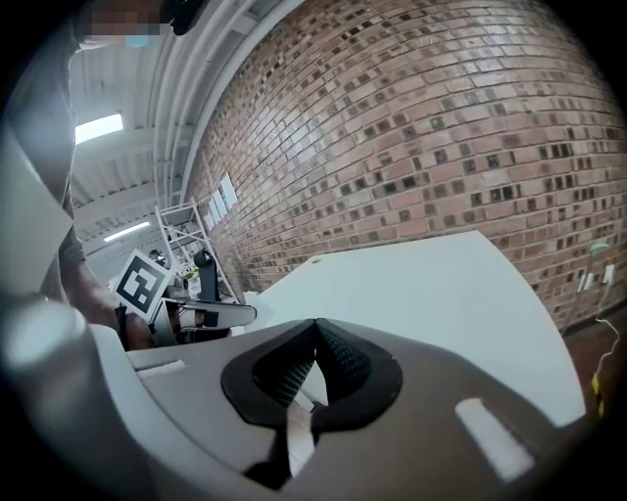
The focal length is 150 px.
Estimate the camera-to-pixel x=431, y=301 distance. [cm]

It's roughly 23.4 centimeters from the lens.

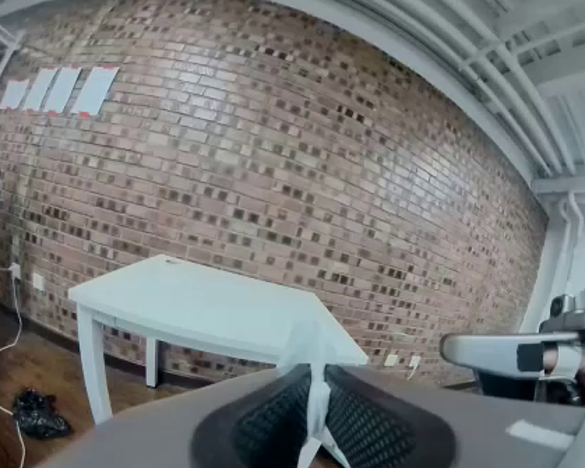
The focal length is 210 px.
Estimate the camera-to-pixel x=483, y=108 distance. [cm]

It's roughly 134.7 centimeters from the lens.

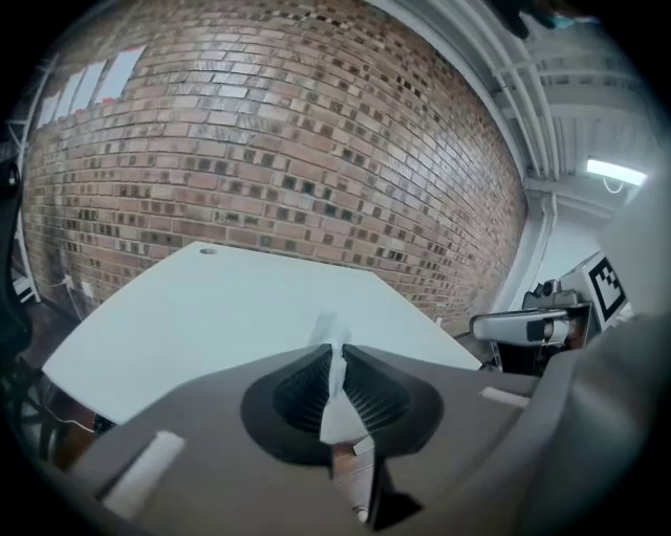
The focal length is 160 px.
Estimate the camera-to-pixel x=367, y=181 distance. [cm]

It's roughly 63.4 centimeters from the lens.

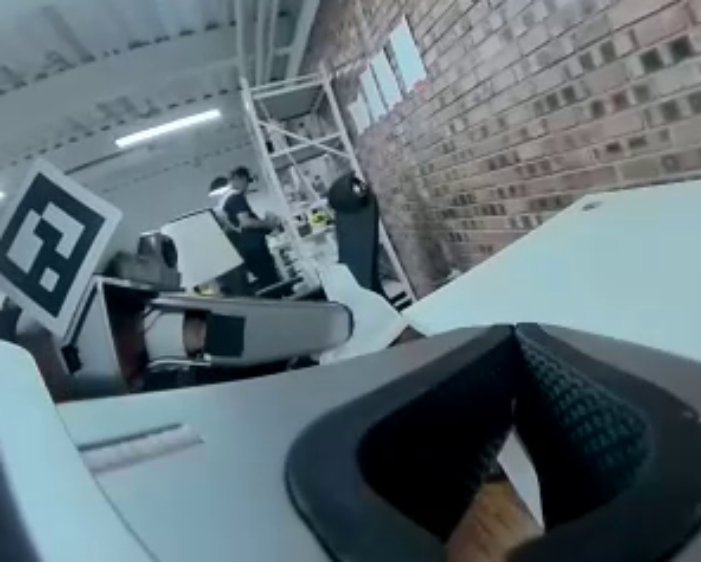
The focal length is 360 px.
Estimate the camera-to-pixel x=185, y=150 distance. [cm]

It's roughly 460.1 centimeters from the lens.

